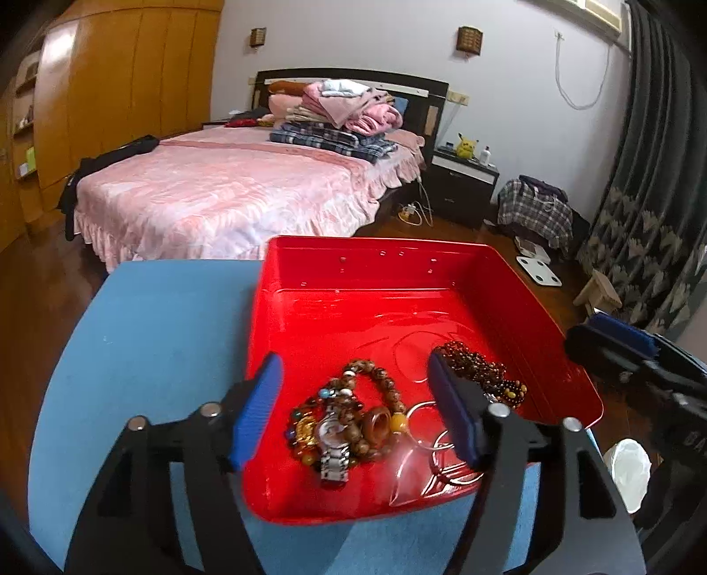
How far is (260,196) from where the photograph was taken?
62.4 cm

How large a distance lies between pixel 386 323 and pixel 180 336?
0.673ft

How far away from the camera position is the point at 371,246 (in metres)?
0.266

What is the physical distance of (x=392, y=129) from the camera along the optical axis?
1.217m

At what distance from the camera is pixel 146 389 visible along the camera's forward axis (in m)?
0.167

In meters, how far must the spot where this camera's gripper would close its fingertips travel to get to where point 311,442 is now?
0.078

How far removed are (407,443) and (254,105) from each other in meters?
3.203

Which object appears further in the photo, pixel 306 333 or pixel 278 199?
pixel 278 199

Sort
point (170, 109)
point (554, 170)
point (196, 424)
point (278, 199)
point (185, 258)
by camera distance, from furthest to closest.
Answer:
point (170, 109), point (554, 170), point (278, 199), point (185, 258), point (196, 424)

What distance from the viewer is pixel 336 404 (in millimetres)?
176

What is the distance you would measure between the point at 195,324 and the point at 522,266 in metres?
1.774

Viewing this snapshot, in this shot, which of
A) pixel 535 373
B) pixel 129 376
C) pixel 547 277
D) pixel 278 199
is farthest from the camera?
pixel 547 277

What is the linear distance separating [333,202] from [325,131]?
48.6 cm

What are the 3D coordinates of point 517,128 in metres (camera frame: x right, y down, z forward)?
(1.279, -1.276, 1.578)

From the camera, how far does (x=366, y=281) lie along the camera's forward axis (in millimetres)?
293

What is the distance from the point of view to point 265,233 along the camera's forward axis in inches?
24.65

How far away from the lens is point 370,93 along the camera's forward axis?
100.3 cm

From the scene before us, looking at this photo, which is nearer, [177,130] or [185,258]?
[185,258]

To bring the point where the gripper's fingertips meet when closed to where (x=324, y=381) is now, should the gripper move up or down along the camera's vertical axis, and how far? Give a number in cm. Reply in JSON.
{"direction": "down", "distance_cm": 3.9}

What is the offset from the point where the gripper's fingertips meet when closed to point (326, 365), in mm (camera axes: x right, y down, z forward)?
(-24, 28, 93)

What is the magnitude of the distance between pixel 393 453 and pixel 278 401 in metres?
0.095

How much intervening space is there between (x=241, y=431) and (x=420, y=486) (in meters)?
0.147

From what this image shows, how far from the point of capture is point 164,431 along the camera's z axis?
0.060 meters

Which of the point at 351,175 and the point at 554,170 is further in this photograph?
the point at 554,170

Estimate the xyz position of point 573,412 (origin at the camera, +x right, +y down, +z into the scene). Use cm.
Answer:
(18.3, 10.3, 15.5)

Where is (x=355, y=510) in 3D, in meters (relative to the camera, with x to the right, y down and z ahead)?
(0.000, 0.141, 0.132)

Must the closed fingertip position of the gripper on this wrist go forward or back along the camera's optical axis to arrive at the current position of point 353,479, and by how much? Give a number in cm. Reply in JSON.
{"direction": "forward", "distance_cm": 1.9}
